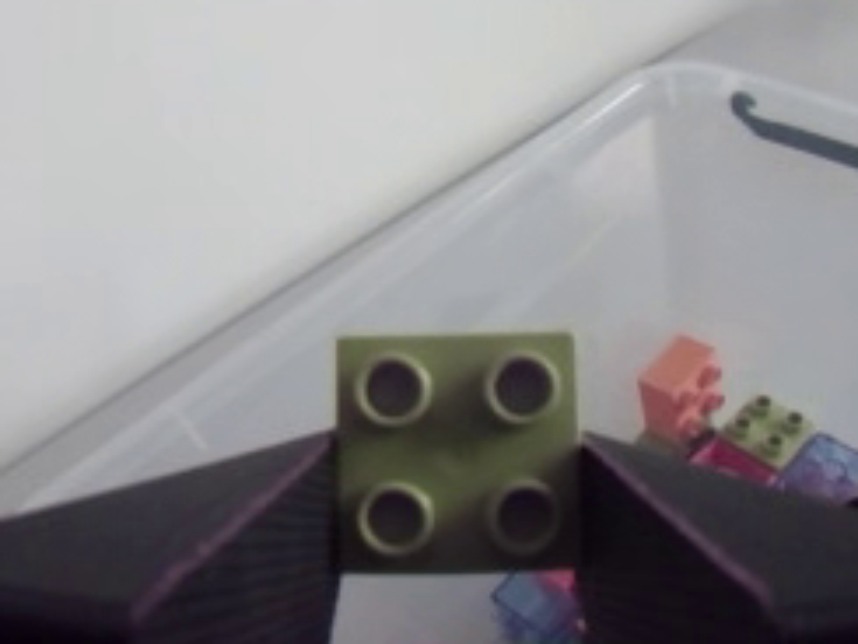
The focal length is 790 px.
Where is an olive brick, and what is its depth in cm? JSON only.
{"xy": [457, 439], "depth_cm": 10.0}
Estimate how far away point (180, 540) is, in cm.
5.6
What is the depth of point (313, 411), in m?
0.21
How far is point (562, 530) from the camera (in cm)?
9.7
